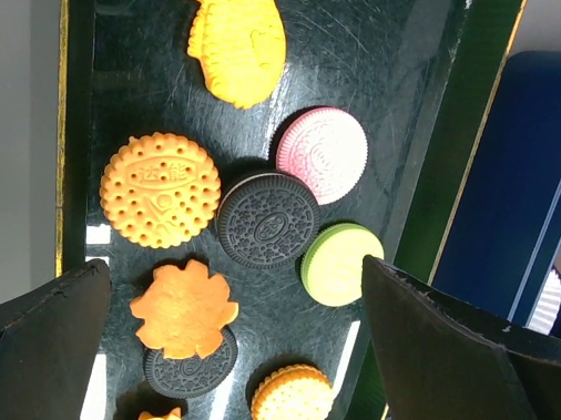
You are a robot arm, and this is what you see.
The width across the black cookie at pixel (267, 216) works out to 44 mm.
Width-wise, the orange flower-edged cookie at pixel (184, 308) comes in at 38 mm.
